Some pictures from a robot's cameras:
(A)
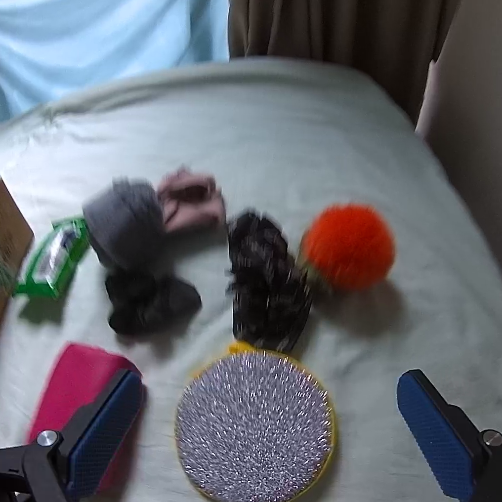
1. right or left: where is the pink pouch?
left
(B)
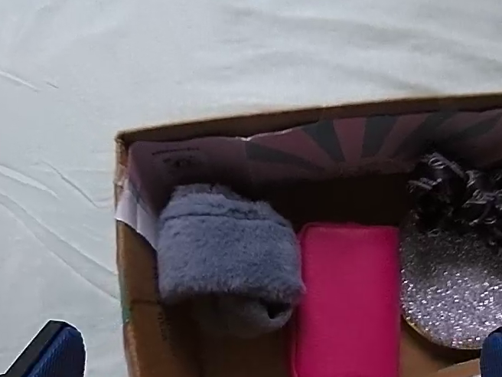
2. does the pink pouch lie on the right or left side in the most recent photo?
right
